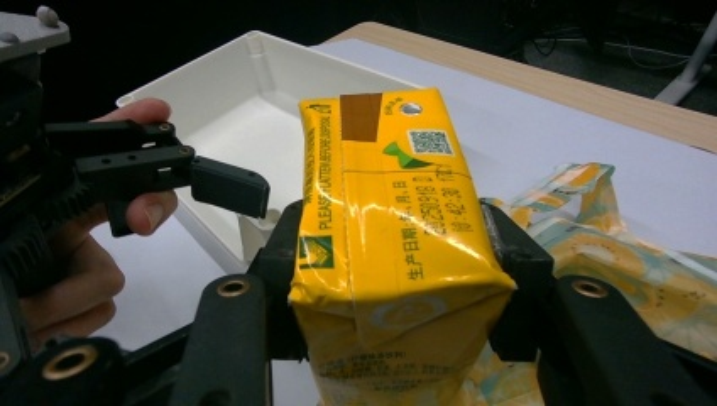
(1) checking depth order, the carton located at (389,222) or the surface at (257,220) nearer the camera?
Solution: That's the carton located at (389,222).
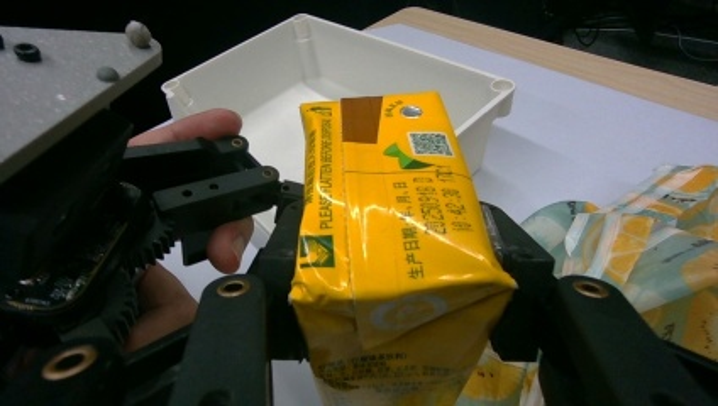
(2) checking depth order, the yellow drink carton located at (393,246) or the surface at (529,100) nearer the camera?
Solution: That's the yellow drink carton located at (393,246).
